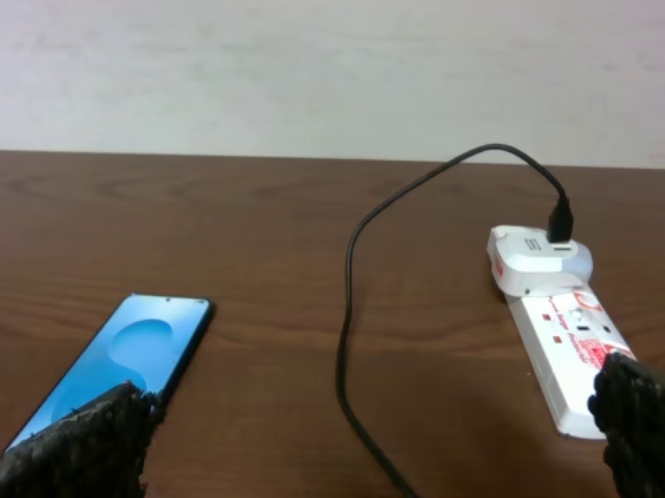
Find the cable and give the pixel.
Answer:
(347, 277)

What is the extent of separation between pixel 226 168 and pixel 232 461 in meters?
0.408

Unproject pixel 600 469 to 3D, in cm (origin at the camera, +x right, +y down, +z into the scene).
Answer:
(15.4, 12.7, 25.0)

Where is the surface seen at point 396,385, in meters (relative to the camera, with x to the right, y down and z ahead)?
(0.044, 0.092, 0.302)

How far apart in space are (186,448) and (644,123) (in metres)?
0.601

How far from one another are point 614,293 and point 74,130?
667mm

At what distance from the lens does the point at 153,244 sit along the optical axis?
444 millimetres

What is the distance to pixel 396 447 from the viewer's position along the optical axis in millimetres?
264

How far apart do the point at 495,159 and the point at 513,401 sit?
0.395 m

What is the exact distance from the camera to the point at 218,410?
0.289 metres

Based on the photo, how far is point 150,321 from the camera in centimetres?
35.2

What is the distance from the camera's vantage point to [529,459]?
25.6 centimetres

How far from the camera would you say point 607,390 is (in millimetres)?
86

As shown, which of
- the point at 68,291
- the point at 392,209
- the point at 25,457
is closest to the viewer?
the point at 25,457

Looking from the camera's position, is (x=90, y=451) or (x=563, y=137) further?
(x=563, y=137)

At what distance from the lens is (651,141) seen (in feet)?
1.766

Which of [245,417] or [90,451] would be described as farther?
[245,417]

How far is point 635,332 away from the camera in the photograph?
33.7 cm
